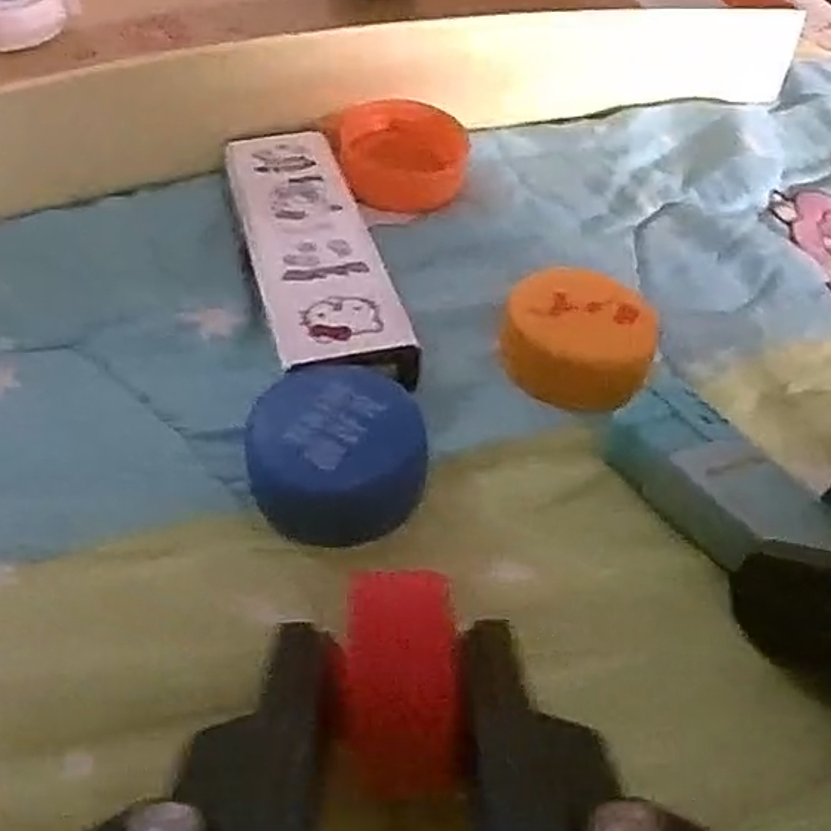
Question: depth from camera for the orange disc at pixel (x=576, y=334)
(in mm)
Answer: about 163 mm

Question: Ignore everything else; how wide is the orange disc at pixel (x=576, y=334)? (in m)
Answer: about 0.03 m

